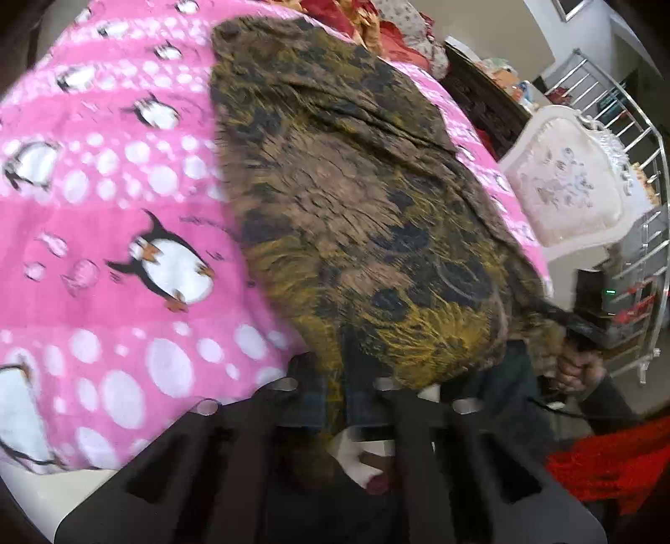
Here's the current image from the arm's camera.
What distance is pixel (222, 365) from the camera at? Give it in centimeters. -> Maybe 10.1cm.
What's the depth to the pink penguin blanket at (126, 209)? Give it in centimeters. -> It's about 10.5cm away.
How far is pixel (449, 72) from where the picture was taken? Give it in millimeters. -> About 1078mm.
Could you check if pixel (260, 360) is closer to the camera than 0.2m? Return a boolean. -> true
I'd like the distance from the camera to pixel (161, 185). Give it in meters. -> Roughly 0.123m from the viewpoint.
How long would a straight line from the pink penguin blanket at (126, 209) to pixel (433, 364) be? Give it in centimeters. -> Just about 20.0cm.
